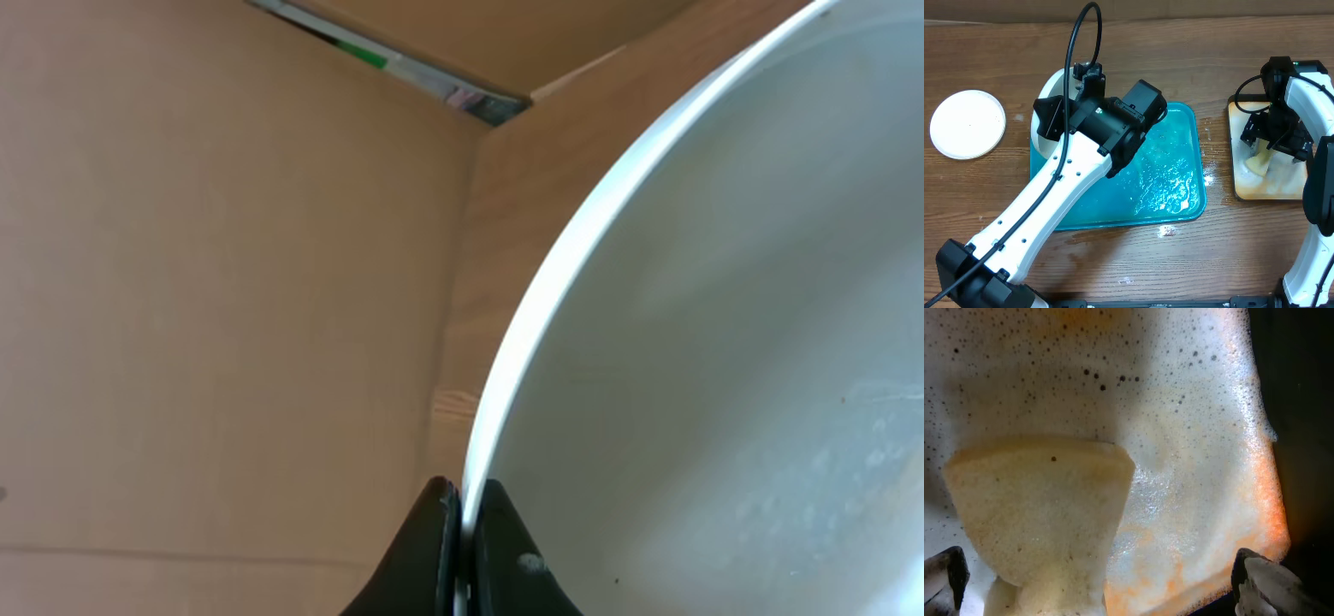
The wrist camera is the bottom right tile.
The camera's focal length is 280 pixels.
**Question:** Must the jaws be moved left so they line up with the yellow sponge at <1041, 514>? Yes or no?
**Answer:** Yes

